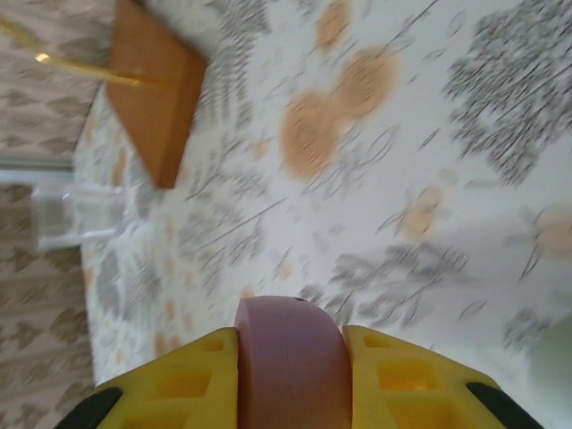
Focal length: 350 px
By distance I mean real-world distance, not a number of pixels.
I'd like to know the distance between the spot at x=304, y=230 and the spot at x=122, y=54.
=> ~31.4 cm
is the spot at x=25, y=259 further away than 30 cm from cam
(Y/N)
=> Y
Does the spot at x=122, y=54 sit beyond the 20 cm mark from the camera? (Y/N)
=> Y
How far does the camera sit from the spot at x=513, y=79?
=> ~11.5 cm
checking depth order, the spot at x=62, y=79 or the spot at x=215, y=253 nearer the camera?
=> The spot at x=215, y=253
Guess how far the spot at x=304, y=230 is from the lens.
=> ~19.3 cm
